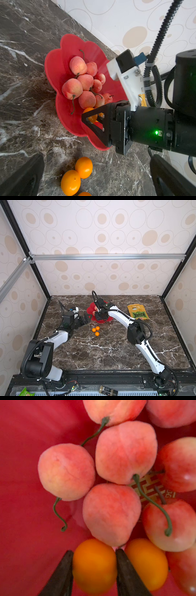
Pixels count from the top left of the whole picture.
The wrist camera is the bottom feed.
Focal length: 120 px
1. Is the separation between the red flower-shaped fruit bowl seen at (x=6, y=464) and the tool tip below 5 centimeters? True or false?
false
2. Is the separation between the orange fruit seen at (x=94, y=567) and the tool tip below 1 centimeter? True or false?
false
